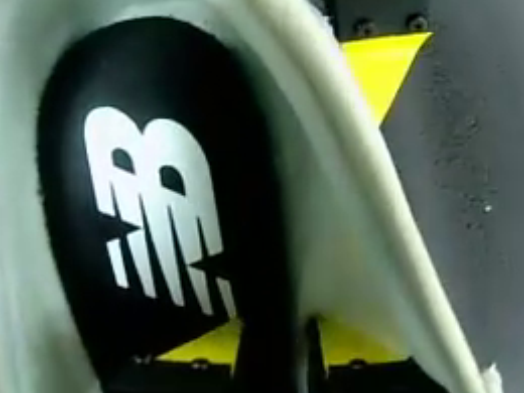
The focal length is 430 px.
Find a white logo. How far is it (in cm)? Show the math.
Pixel: (152, 178)
Endpoints: (123, 219), (214, 202)
Apparent span = √((214 − 123)² + (219 − 202)²) = 93 px
True span ≈ 2.2 cm
Distance = focal length × true span ÷ apparent span = 430 × 2.2 ÷ 93 = 10.2 cm
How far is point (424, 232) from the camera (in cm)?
13.8
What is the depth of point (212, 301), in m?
0.103
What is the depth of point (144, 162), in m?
0.092
